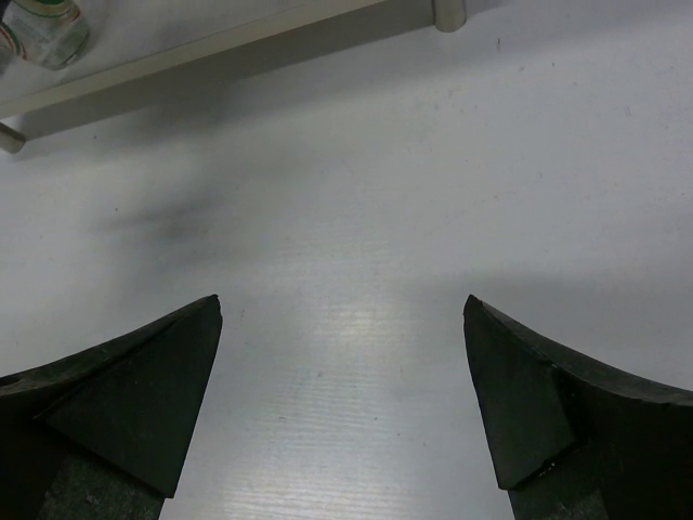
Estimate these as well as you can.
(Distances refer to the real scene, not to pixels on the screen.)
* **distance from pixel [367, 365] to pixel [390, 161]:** 144 mm.
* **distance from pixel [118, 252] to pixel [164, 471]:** 301 mm.
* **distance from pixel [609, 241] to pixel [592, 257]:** 14 mm.
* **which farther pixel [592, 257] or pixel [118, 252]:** Pixel [118, 252].
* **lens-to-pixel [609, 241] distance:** 247 mm.
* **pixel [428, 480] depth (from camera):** 237 mm.
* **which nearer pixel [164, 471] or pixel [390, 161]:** Pixel [164, 471].
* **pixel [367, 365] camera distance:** 267 mm.
